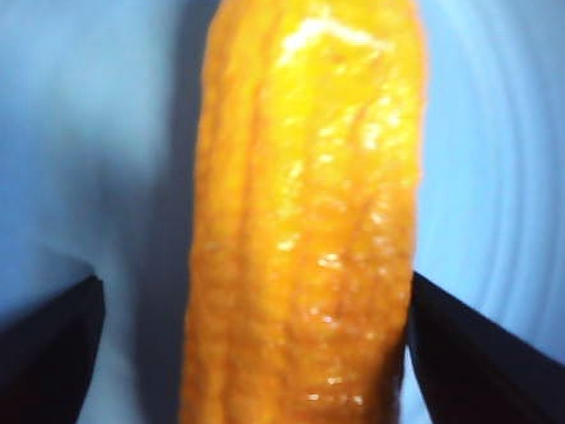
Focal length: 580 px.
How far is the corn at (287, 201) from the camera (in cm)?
11.4
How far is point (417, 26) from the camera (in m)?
0.119
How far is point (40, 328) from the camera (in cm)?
9.7
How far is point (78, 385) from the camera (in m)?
0.109
